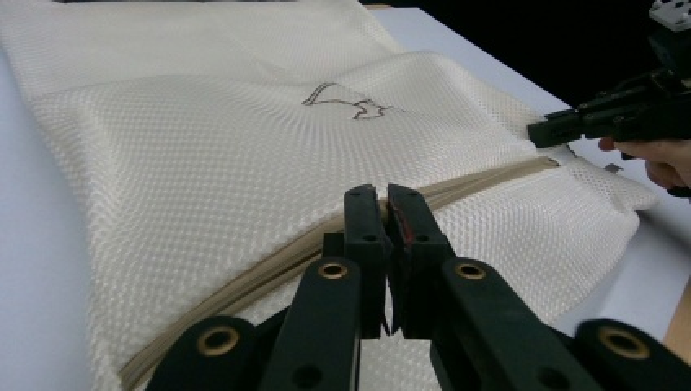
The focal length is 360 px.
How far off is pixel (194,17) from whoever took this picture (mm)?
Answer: ~401 millimetres
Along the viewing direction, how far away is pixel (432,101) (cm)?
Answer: ~34.2 centimetres
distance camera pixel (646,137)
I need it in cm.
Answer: ~29.9 centimetres
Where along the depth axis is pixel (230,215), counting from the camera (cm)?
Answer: ~16.6 centimetres
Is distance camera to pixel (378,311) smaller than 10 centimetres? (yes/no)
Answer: yes
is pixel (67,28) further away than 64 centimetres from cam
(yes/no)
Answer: no
